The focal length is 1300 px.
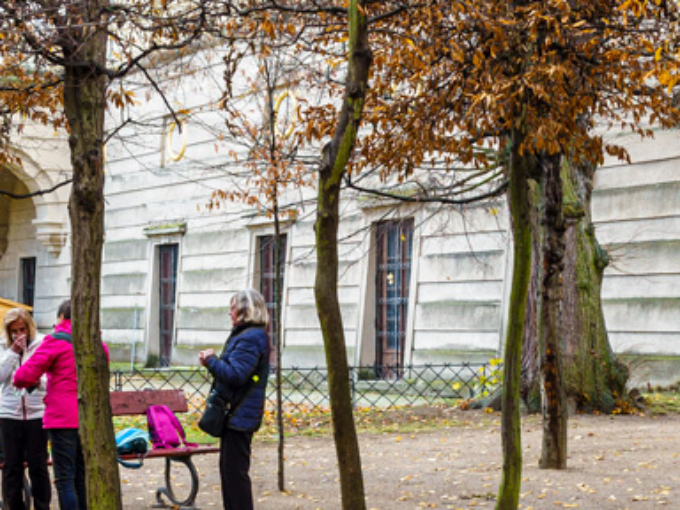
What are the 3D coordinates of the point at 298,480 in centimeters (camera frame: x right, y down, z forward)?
(-47, 256, 1464)

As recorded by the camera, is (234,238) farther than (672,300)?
Yes

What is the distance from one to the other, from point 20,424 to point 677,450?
8.51 metres

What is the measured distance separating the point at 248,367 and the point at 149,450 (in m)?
3.15

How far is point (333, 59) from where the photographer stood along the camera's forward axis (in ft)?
36.9

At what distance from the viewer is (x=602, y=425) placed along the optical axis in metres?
18.7

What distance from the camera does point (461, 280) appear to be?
25.3 metres

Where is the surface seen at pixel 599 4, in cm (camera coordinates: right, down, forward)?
(194, -187, 986)

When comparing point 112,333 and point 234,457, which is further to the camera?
point 112,333

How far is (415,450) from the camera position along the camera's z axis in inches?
664

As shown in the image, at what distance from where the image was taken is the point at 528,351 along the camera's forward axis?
20.3 m

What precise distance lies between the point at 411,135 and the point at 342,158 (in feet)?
15.1

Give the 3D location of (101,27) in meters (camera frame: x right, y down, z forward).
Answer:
(-1.60, -1.52, 8.90)

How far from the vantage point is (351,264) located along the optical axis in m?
27.2

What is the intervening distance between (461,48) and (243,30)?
5.08ft

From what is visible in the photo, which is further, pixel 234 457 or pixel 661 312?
pixel 661 312

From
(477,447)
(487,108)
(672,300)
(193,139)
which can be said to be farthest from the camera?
(193,139)

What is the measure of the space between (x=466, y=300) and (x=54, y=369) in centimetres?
1576

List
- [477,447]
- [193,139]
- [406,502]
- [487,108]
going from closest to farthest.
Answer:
[487,108]
[406,502]
[477,447]
[193,139]

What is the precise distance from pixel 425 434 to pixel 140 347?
1667cm

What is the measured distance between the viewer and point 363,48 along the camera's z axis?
6.82 metres

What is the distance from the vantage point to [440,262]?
25.8 meters

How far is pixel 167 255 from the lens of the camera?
34.2 metres
